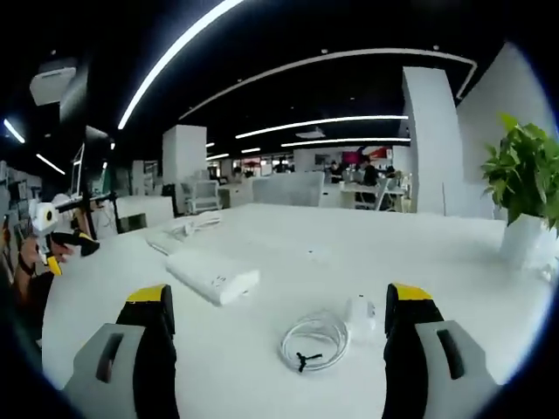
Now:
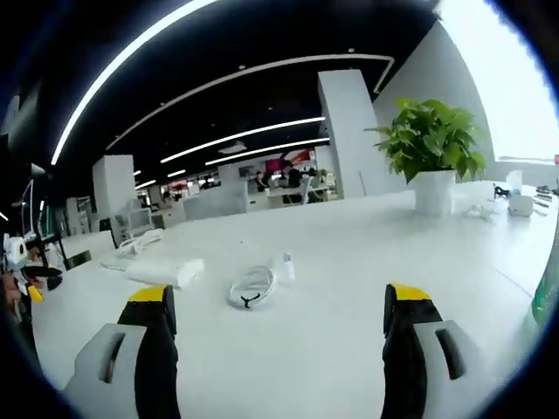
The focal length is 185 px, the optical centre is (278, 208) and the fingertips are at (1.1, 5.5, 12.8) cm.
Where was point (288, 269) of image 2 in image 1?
[369, 327]
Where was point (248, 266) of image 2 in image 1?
[315, 305]
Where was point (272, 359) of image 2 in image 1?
out of view
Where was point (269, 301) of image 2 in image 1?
[333, 369]
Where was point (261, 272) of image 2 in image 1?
[331, 321]
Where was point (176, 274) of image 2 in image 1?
[222, 288]
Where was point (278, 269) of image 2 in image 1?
[355, 324]
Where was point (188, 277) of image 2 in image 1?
[236, 292]
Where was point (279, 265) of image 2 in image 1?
[358, 319]
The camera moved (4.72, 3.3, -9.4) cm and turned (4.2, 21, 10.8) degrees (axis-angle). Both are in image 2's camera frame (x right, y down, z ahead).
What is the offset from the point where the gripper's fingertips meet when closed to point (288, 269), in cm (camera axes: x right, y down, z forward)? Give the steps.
In image 1: (369, 327)
Lens distortion: too large to triangulate
Depth: about 26.3 cm
Right of the camera: about 1.3 cm
Down from the camera: about 8.9 cm
From the fingertips = (right, down, depth) - fingertips = (1.3, 8.9, 26.3) - (1.1, 5.5, 12.8) = (0.2, 3.4, 13.5) cm
If I closed now, would that point be between the fingertips? no
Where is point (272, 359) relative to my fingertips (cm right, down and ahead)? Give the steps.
In image 1: out of view, so can't triangulate
Depth: about 13.3 cm
Right of the camera: about -0.7 cm
Down from the camera: about 14.4 cm
From the fingertips = (right, down, depth) - fingertips = (-0.7, 14.4, 13.3) - (1.1, 5.5, 12.8) = (-1.8, 8.9, 0.5) cm
If I closed now, would that point be between the fingertips? no
